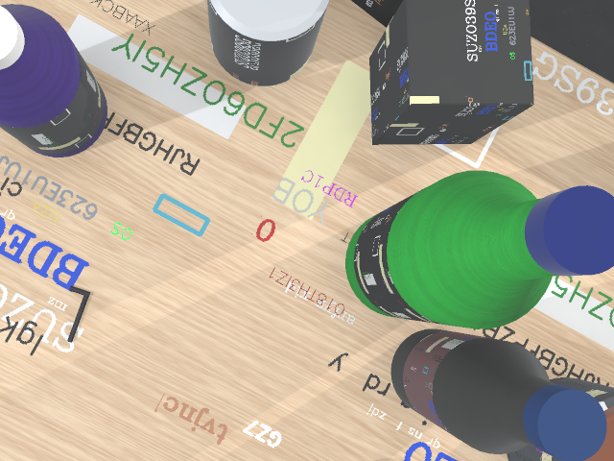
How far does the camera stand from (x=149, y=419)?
0.539 m

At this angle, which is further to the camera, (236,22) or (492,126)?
(492,126)

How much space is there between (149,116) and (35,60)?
147 millimetres

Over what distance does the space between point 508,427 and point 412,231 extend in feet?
0.331

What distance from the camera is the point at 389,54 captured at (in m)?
0.500

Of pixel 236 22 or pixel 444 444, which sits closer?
pixel 236 22

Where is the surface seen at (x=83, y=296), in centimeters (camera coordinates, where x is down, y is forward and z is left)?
(4.5, 53.9, 15.1)

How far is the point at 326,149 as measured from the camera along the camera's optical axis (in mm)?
566

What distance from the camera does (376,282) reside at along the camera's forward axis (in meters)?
0.456

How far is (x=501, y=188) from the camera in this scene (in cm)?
35.2

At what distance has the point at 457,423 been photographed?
413mm

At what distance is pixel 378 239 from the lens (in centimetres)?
43.9

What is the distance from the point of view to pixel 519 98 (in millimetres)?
454

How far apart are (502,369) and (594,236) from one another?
145mm

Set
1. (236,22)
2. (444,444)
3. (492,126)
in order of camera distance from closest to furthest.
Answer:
(236,22)
(492,126)
(444,444)

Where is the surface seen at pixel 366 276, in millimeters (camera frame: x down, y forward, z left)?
(28, 482, -36)

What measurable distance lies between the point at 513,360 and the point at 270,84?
0.862 feet

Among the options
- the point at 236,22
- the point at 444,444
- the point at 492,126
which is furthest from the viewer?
the point at 444,444

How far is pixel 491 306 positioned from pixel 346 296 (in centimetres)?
21.4

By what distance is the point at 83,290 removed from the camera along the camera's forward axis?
54.0 cm

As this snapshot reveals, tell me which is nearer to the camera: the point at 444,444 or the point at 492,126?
the point at 492,126

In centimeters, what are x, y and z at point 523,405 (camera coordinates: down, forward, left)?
(7.7, 35.1, -9.5)

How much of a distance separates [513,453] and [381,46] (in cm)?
28.8
